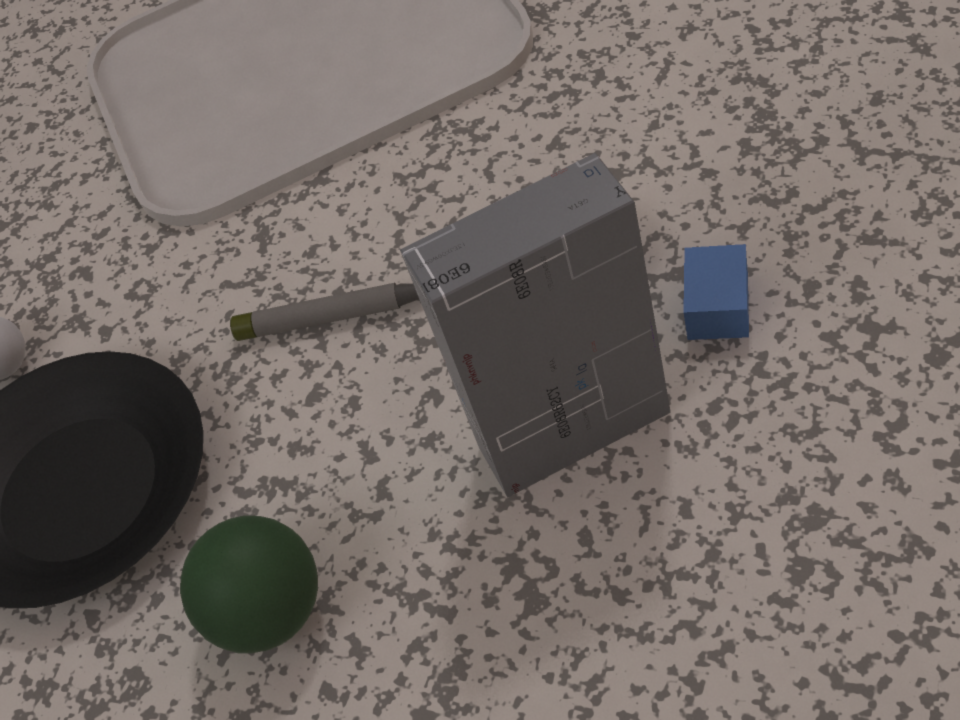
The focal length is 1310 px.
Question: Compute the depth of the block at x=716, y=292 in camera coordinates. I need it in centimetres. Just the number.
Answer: 69.7

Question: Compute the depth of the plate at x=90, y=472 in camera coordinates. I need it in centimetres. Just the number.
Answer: 74.2

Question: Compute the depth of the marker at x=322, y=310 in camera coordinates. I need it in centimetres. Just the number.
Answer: 76.3

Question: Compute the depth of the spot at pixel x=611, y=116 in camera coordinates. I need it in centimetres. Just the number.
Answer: 82.5

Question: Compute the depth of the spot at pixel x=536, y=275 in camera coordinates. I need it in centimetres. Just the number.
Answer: 56.4

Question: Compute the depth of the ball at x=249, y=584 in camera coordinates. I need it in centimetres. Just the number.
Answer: 61.0

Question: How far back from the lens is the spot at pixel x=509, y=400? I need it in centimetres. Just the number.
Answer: 61.9

